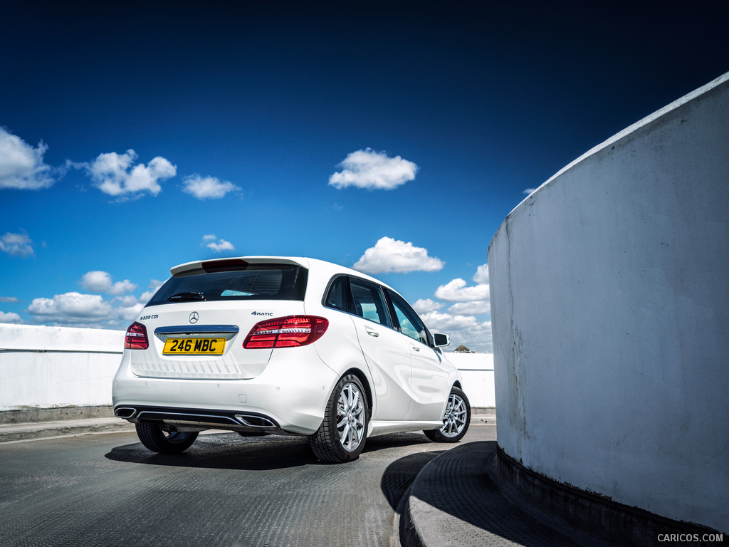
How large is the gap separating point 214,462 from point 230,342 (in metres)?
1.31

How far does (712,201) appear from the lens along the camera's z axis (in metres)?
1.92

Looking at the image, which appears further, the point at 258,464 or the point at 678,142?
the point at 258,464

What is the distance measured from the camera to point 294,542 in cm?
279

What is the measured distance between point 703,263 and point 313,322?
119 inches

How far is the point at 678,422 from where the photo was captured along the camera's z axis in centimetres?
200

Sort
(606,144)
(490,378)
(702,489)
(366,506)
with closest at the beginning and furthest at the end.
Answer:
(702,489) → (606,144) → (366,506) → (490,378)

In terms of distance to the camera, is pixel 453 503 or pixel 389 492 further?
pixel 389 492

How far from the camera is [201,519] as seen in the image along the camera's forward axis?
3.12 meters

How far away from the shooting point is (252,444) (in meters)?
6.38

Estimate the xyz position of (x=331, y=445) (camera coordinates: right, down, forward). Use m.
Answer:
(-0.27, 1.41, 4.61)

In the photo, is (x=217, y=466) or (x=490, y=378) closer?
(x=217, y=466)

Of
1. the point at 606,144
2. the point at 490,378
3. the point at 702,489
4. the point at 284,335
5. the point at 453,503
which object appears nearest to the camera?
the point at 702,489

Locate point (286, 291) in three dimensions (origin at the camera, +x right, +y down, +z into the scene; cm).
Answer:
(-64, 15, 460)

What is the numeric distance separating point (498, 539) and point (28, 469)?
400cm

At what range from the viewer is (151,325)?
470 centimetres

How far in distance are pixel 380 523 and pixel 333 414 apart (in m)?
1.51

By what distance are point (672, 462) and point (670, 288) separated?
24.6 inches

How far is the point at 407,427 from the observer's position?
19.4ft

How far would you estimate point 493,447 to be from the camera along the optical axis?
529 centimetres

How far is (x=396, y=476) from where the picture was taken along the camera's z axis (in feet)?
14.6

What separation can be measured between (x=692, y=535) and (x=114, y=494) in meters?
3.31

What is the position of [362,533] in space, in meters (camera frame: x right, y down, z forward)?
(-0.01, 1.37, 2.96)
